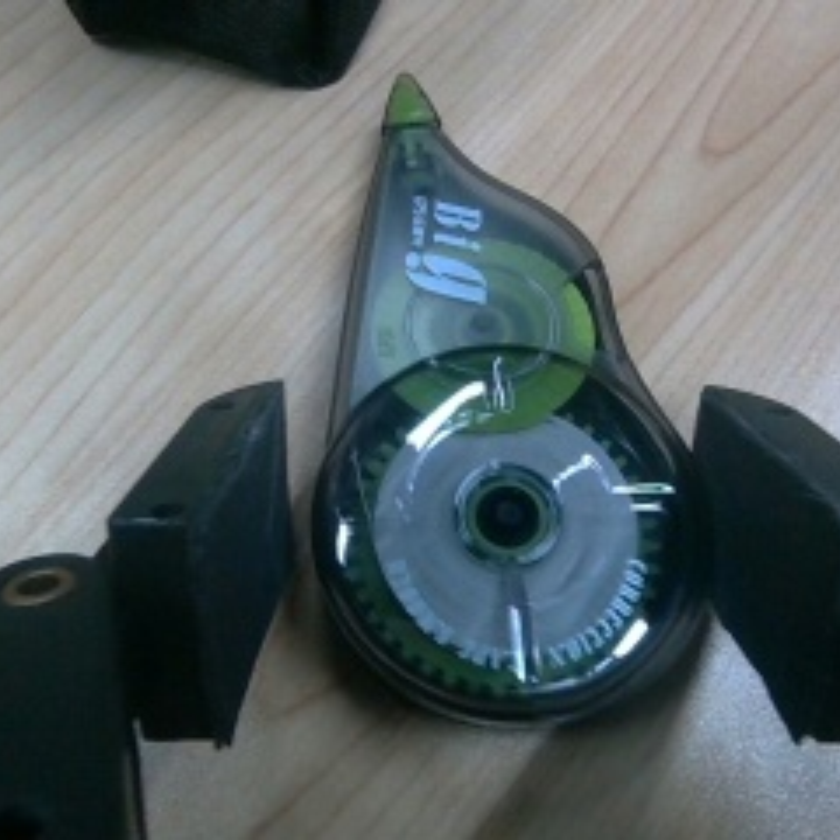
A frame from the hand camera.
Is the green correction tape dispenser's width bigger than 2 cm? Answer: Yes.
